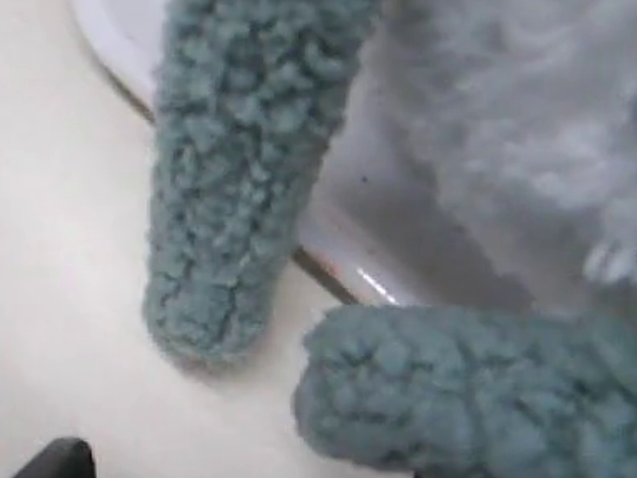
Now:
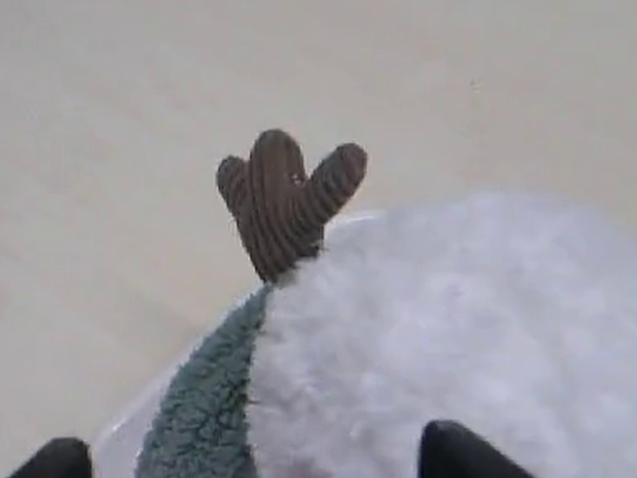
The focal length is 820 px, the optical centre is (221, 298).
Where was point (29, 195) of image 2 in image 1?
out of view
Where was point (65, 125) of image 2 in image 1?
out of view
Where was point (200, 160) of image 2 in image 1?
out of view
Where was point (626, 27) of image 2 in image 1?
out of view
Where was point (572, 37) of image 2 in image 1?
out of view
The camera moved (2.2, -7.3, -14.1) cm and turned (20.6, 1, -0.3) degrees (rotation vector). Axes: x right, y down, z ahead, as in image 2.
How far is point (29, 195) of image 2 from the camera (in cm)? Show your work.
Match in image 1: out of view, so can't triangulate
Depth ~ 44.0 cm
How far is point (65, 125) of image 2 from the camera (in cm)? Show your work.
Match in image 1: out of view, so can't triangulate
Depth ~ 46.8 cm
